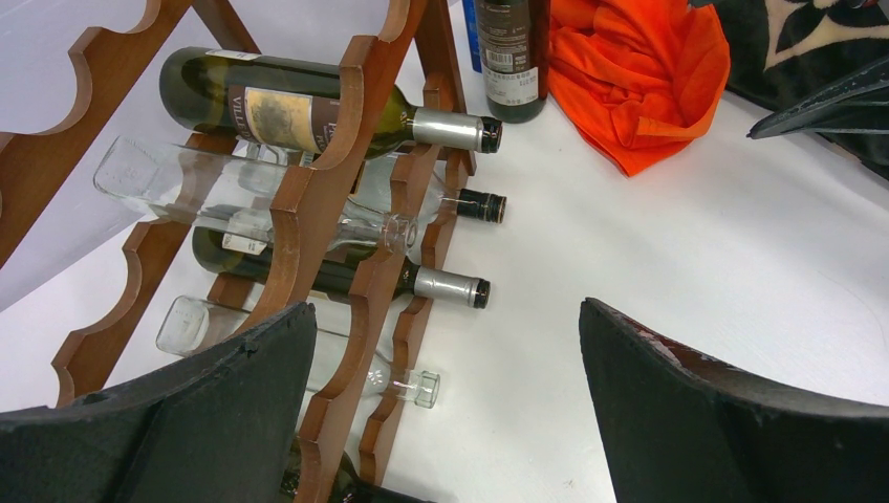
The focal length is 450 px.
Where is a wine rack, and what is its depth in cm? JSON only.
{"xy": [112, 55], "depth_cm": 31.7}
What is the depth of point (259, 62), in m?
0.37
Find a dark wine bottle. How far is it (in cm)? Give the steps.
Position in the image: (526, 57)
Endpoints: (482, 61), (547, 61)
Apparent size = 547 - 482 = 65 px
Physical size ≈ 7.0 cm
Depth = focal length · physical size / apparent size = 450 · 7.0 / 65 = 48.5 cm
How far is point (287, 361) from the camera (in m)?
0.12
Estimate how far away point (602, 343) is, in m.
0.13
